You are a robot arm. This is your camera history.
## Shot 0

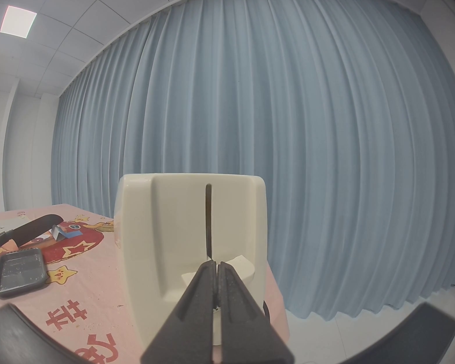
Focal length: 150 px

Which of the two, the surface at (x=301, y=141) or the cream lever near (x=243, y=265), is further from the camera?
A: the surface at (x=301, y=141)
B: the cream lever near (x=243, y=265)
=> A
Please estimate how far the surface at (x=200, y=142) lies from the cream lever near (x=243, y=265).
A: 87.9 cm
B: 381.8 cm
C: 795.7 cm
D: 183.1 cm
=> A
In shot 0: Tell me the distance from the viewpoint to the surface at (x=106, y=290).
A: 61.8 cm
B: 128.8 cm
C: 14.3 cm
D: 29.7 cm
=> C
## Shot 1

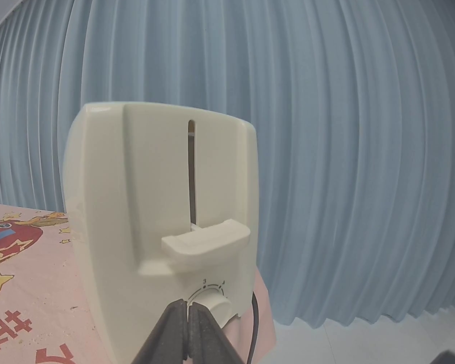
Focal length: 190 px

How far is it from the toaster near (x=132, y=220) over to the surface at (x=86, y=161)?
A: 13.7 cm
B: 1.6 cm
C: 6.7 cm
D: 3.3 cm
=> D
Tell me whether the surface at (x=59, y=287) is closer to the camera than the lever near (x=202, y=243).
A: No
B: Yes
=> A
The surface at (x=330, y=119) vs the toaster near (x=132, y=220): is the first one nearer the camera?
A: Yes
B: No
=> B
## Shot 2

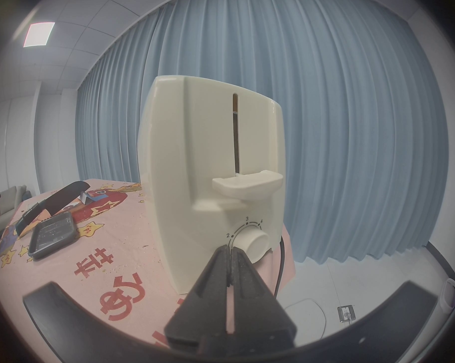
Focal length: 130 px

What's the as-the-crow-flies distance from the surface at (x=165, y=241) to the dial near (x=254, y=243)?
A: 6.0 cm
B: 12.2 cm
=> A
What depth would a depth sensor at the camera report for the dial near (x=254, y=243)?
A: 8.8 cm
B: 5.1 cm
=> A
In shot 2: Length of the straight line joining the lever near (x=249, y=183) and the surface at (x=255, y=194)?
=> 0.8 cm
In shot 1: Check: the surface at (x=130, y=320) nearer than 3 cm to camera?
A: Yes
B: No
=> B
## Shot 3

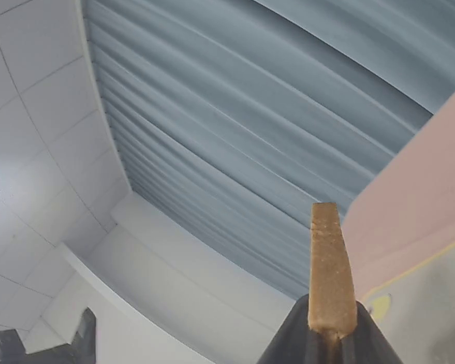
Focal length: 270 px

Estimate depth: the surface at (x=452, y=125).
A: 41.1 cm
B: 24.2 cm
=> B
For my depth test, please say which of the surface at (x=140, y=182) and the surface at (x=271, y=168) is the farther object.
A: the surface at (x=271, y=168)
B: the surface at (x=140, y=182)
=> B
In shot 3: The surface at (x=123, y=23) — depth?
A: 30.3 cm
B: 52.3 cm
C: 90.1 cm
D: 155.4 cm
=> D
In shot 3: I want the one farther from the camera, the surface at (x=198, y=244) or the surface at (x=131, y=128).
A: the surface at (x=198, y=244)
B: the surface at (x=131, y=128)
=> A
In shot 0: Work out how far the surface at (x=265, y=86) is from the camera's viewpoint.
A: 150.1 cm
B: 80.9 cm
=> B
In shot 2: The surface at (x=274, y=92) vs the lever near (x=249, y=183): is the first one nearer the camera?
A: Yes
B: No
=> B
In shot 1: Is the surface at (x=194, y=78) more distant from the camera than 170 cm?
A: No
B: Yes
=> A
